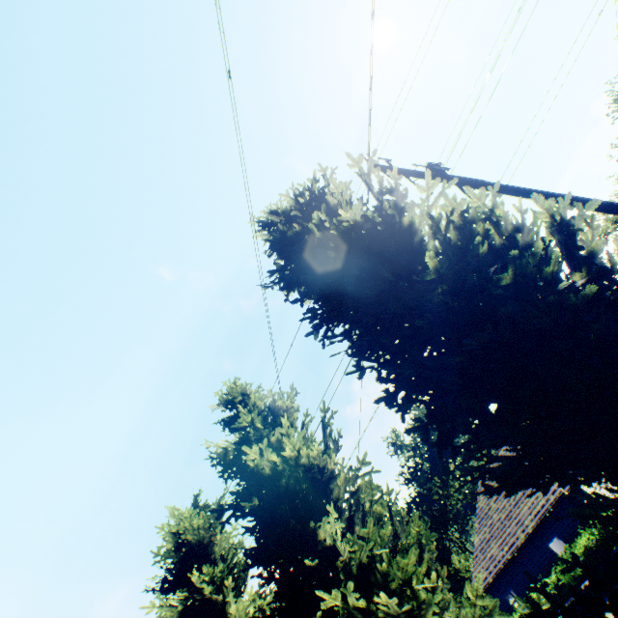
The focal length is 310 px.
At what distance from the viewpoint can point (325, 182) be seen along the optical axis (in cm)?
786

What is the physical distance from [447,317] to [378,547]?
16.5 feet

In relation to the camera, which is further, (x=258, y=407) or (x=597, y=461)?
(x=258, y=407)

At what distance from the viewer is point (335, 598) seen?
4668mm

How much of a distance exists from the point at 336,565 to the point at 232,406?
506 centimetres

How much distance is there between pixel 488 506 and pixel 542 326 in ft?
93.7

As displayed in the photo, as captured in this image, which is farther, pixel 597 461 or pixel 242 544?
pixel 242 544

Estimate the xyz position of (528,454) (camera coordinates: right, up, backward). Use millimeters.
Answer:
(2665, -1763, -3748)

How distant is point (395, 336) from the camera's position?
4.61 metres

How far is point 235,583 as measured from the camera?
387 inches

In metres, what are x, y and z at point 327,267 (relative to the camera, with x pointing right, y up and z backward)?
(0.36, 0.78, -5.84)

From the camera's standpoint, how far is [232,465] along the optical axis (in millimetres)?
8352

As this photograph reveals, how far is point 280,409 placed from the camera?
854cm

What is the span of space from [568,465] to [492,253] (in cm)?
288

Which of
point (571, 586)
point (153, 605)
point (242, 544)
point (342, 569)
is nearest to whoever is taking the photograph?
point (571, 586)

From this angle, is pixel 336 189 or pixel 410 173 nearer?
pixel 336 189

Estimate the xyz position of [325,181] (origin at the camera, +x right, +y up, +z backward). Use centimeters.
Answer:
(39, 297, -718)

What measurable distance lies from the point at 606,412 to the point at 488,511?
27.3 meters

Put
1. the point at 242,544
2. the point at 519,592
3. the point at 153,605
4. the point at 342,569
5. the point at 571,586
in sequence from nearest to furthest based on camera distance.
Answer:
the point at 571,586
the point at 342,569
the point at 153,605
the point at 242,544
the point at 519,592

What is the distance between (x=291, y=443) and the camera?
6.90 metres

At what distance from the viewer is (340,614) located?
4688 mm

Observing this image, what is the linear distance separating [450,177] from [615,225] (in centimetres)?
4906

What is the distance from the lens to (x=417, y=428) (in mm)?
5070
